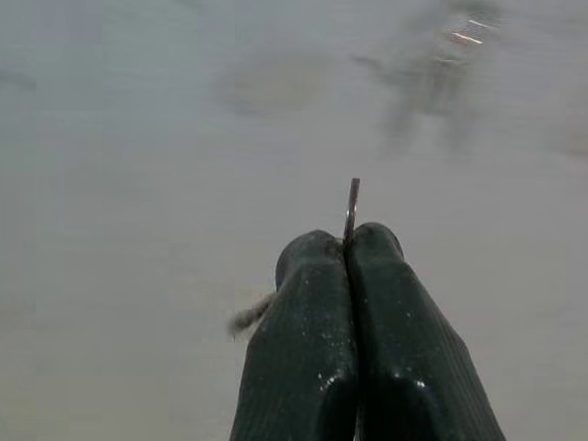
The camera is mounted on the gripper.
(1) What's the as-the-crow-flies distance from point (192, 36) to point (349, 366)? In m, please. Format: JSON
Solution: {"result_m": 0.292}
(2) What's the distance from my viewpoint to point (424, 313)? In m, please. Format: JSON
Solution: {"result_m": 0.066}
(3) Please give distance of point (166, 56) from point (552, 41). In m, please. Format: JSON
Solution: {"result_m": 0.273}
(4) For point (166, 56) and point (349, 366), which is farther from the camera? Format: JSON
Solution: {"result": "point (166, 56)"}
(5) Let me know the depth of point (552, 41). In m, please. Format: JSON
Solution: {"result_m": 0.292}
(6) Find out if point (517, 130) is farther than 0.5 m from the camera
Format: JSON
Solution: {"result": false}
